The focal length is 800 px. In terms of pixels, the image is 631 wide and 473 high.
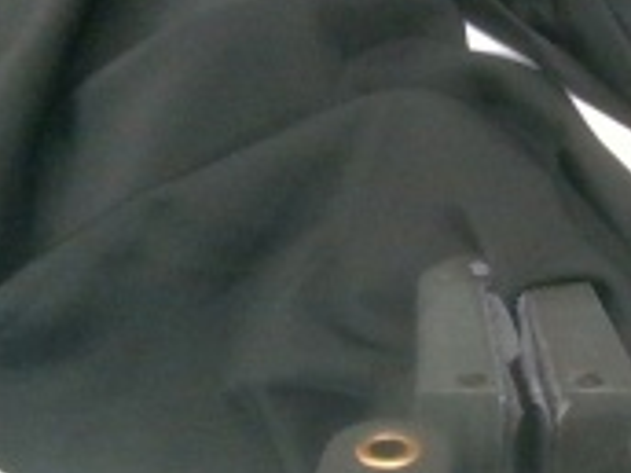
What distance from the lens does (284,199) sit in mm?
172

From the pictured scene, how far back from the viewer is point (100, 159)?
17.8 centimetres

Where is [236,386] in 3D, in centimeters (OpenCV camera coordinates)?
(-1.5, 3.0, 15.8)

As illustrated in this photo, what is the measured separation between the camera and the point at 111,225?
16.4cm

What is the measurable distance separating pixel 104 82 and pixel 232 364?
7.1 cm

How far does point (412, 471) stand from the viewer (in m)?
0.067

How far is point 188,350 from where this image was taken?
0.539 feet

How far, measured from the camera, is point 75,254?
0.158 meters

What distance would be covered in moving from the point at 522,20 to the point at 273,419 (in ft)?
0.467

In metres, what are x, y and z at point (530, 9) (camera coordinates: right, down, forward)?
(0.063, -0.066, 0.229)

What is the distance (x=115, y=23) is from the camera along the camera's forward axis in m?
0.202

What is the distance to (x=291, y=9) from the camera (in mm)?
180

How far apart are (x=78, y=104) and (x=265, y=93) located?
0.137 ft

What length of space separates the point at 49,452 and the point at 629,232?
14.4 cm

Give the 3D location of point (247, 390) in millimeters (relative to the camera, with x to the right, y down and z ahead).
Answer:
(-13, 30, 157)

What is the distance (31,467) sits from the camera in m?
0.139
